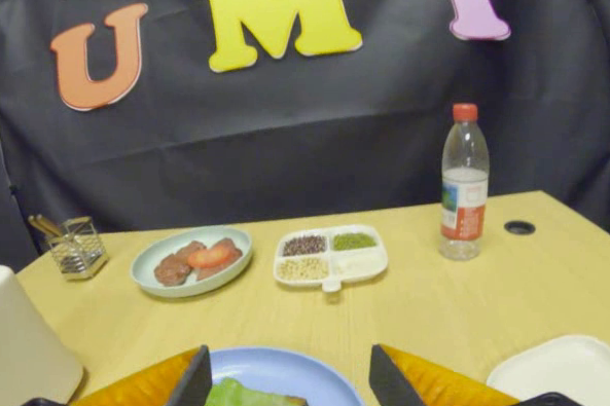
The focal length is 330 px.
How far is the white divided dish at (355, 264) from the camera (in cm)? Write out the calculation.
Real size ≈ 16.3 cm
Edges: (273, 265), (386, 253)
Size in the image = √((386 - 273)² + (265 - 253)²) = 114 px
Depth = focal length × real size / size in the image = 330 × 16.3 / 114 = 47.2 cm
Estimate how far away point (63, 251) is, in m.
0.48
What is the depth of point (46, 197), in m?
0.79
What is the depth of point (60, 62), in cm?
65.8
